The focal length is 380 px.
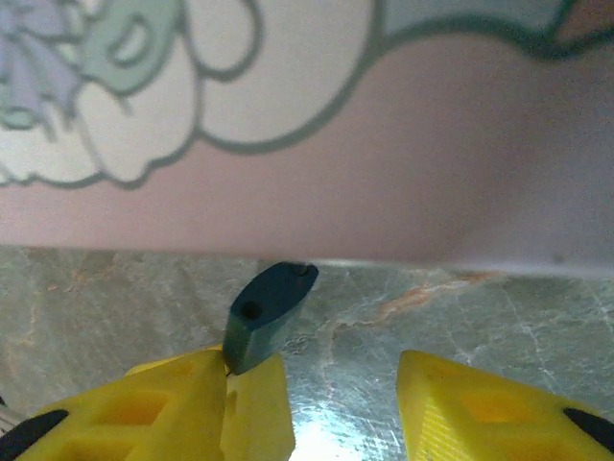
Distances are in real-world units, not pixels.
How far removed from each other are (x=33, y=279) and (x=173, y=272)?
0.15 meters

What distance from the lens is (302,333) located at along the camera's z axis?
0.15 m

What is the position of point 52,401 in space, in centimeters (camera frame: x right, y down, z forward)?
(-25.1, 16.9, 36.0)

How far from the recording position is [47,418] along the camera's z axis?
6.2 cm

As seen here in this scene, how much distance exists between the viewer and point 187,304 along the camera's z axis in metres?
0.18

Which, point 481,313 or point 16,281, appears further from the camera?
point 16,281

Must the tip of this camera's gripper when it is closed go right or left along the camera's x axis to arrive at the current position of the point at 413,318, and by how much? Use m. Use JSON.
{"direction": "right", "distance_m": 0.033}

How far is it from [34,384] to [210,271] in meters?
0.33

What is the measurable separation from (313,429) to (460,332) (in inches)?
3.76

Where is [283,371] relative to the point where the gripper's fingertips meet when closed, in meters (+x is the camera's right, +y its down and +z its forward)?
(-0.009, 0.010, 0.024)

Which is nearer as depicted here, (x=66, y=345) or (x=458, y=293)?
(x=458, y=293)

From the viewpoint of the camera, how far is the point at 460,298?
110 millimetres

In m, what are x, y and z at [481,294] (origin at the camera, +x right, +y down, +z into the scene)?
(0.049, 0.019, 0.107)

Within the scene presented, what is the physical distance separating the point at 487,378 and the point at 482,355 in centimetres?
4.5

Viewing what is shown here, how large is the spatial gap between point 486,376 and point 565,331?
0.134 ft

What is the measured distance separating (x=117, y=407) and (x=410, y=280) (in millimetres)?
83

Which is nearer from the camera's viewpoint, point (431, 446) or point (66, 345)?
point (431, 446)

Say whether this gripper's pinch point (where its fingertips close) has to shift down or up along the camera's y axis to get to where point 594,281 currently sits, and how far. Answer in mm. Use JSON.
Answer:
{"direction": "up", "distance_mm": 22}

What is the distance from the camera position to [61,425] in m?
0.06

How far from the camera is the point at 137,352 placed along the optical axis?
226 millimetres

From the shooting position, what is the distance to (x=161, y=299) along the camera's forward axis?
18.8 centimetres

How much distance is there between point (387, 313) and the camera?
125mm

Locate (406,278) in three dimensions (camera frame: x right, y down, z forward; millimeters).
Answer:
(30, 16, 116)

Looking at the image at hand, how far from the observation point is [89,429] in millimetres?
59

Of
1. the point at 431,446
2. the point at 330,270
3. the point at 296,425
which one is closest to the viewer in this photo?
the point at 431,446

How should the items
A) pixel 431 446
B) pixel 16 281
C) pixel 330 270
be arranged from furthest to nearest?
pixel 16 281 > pixel 330 270 > pixel 431 446

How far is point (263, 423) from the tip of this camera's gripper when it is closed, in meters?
0.02
